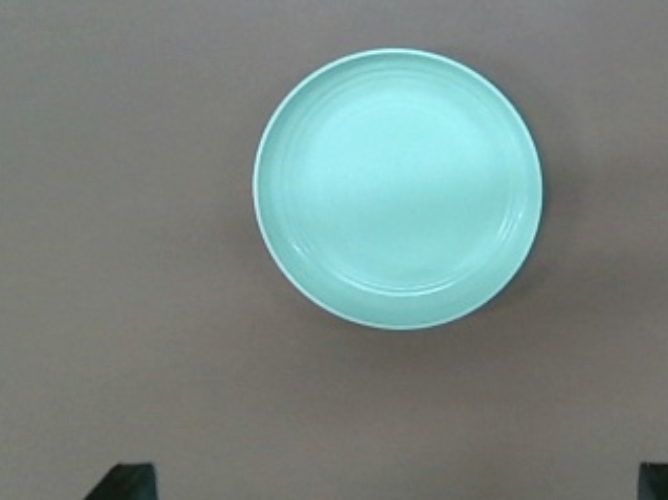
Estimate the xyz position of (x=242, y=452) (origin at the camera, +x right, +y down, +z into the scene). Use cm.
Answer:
(-6.8, 15.6, 66.5)

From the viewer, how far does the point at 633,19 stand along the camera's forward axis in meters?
0.518

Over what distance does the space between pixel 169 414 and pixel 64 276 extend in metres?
0.132

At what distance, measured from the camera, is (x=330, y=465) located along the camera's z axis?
25.86 inches

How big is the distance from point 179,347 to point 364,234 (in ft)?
0.560

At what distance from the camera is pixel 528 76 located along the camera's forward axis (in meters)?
0.542

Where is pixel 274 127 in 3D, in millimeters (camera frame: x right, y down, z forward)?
(-40, -84, 561)

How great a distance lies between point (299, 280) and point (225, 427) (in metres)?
0.147

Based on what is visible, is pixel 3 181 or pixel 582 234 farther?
pixel 3 181

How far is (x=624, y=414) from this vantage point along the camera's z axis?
0.605 metres

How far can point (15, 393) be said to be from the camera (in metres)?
0.681

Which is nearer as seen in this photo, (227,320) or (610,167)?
(610,167)

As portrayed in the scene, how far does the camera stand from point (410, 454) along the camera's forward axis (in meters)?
0.643

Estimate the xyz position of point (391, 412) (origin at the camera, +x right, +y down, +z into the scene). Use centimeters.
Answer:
(4.6, 12.3, 63.5)

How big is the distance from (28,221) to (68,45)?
0.445 ft

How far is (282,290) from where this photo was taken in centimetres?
61.9

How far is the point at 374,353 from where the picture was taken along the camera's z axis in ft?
2.043

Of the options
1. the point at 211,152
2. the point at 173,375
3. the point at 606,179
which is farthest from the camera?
the point at 173,375

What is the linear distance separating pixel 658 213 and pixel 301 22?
28.5 centimetres

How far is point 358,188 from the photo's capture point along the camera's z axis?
1.903ft

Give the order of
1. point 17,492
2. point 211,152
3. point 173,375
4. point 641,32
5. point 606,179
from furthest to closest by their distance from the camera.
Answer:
point 17,492
point 173,375
point 211,152
point 606,179
point 641,32

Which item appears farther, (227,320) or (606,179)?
(227,320)

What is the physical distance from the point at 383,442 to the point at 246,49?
1.025 ft
